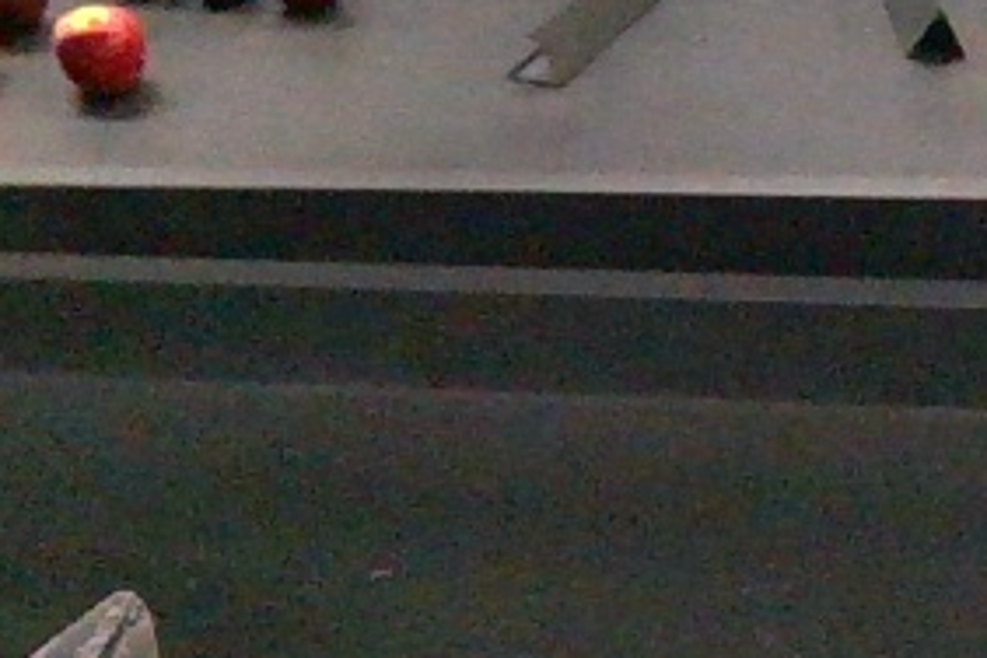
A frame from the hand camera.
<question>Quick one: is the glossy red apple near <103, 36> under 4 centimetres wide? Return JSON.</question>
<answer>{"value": false}</answer>
